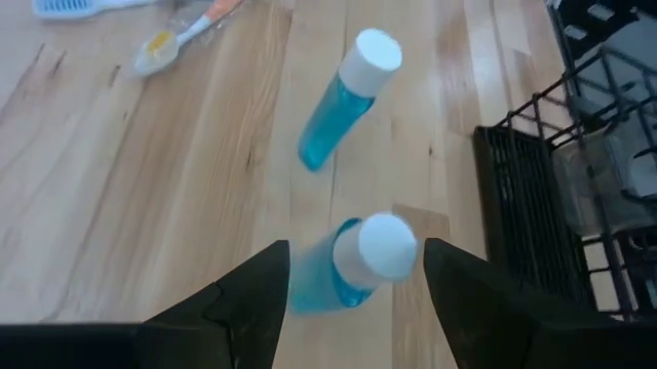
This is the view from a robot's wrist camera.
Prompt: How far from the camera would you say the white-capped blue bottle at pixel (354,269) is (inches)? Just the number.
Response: 4.2

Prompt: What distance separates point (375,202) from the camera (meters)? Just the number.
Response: 0.219

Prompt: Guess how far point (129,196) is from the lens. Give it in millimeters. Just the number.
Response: 168

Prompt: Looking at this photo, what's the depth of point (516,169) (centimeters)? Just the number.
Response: 26.9

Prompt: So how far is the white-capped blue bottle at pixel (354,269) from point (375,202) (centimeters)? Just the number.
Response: 11.5

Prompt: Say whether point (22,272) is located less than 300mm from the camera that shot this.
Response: Yes.

